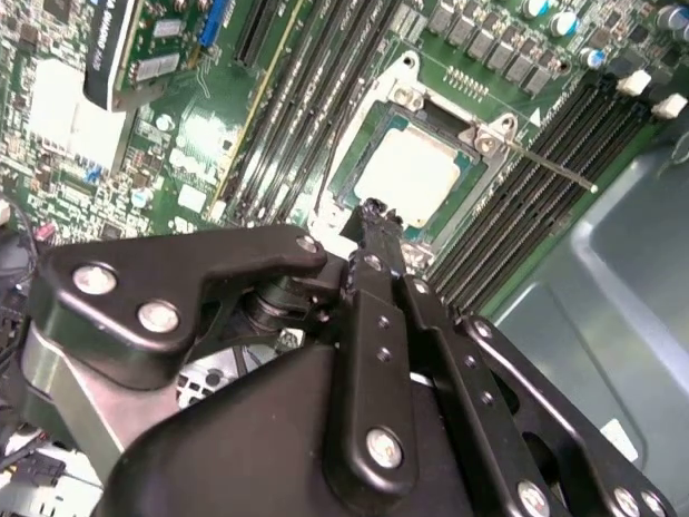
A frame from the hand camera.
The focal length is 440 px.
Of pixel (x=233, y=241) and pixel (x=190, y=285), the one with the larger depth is pixel (x=233, y=241).
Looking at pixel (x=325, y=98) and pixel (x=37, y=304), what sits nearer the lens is pixel (x=37, y=304).
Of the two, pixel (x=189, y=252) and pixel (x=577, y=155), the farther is pixel (x=577, y=155).
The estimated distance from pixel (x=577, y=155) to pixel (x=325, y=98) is 4.9 inches.
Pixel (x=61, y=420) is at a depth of 2.8 inches.
